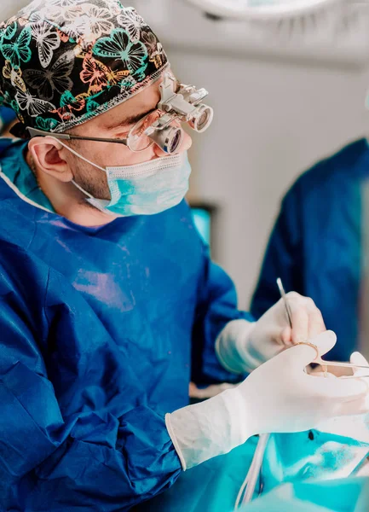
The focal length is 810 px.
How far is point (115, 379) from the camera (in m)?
0.866
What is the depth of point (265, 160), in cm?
111.8
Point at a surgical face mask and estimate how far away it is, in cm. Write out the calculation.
Location: (141, 185)
Opposite edges: (77, 187), (187, 180)
Span in the image = √((187 - 77)² + (187 - 180)²) = 110 px
Physical span ≈ 11.8 cm
Distance = focal length · physical span / span in the image = 810 · 11.8 / 110 = 86.9 cm
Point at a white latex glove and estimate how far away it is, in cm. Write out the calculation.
Location: (268, 334)
Opposite edges: (218, 358), (319, 310)
Span in the image = √((319 - 218)² + (358 - 310)²) = 112 px
Physical span ≈ 12.7 cm
Distance = focal length · physical span / span in the image = 810 · 12.7 / 112 = 91.8 cm
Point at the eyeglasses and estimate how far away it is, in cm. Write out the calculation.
Location: (160, 120)
Opposite edges: (31, 136), (210, 107)
Span in the image = √((210 - 31)² + (136 - 107)²) = 181 px
Physical span ≈ 18.2 cm
Distance = focal length · physical span / span in the image = 810 · 18.2 / 181 = 81.4 cm
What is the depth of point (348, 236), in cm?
107.0
